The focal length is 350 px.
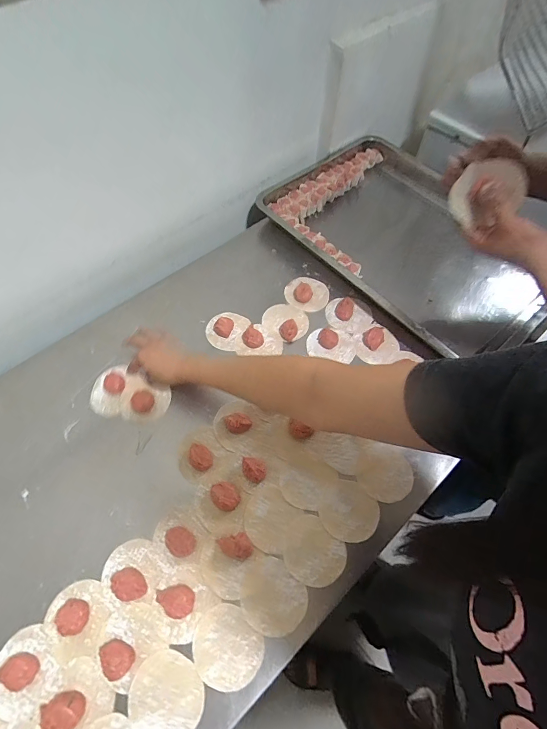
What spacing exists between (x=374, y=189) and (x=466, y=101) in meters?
0.254

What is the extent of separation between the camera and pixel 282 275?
28.14 inches

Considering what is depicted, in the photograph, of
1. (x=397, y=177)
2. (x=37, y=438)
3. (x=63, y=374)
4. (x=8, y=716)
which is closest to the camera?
(x=8, y=716)

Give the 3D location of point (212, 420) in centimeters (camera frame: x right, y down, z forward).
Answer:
(-9.8, 9.0, 56.5)

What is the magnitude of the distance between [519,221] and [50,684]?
0.781m

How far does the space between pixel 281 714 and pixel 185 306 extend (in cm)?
113.3

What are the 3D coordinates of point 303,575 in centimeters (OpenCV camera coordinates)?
(3.9, 27.5, 46.1)

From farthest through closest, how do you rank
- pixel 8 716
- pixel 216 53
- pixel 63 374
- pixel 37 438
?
pixel 216 53 > pixel 63 374 > pixel 37 438 > pixel 8 716

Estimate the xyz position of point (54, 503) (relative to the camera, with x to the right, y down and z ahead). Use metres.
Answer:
(-0.316, 0.199, 0.507)

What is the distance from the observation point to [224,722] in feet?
1.291

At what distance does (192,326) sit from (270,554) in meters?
0.403

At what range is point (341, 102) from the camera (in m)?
1.019

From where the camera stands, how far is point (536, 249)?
1.395 feet

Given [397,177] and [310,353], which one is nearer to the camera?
[310,353]

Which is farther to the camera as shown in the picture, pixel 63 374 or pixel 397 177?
pixel 397 177

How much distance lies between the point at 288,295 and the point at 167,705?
1.998ft

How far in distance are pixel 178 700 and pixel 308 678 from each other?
30.55 inches

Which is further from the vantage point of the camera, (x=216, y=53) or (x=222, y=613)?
(x=216, y=53)

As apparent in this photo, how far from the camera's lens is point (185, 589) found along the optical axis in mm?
448

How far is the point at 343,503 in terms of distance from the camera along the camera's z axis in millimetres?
506

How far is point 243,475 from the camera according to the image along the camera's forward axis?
0.519 m

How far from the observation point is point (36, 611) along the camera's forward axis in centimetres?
44.3

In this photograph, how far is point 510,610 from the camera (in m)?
0.196
